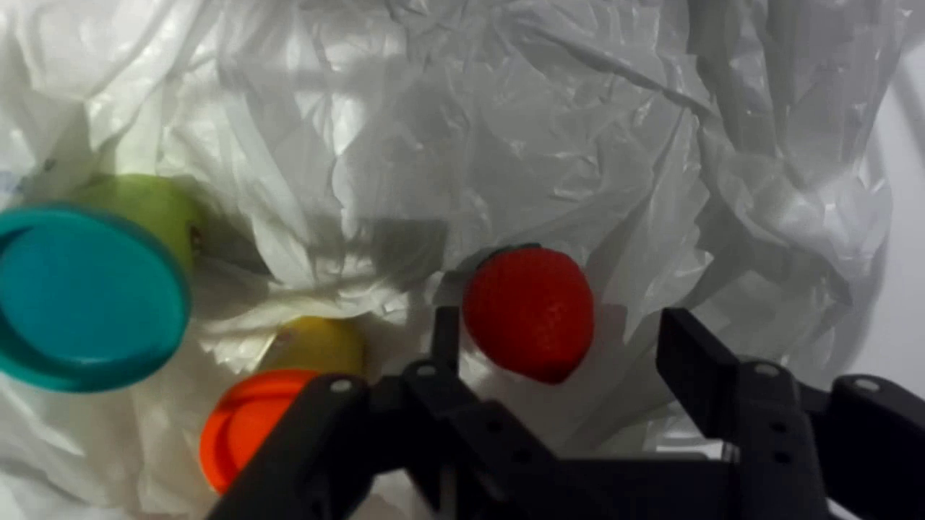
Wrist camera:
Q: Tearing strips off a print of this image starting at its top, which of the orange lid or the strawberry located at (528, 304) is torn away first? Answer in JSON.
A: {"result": "the strawberry"}
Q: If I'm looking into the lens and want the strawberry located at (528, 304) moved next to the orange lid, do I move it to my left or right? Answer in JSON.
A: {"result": "right"}
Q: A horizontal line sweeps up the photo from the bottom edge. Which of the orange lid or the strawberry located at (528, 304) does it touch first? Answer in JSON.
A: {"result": "the orange lid"}
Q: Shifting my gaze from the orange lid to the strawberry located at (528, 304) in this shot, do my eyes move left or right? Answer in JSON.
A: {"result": "right"}
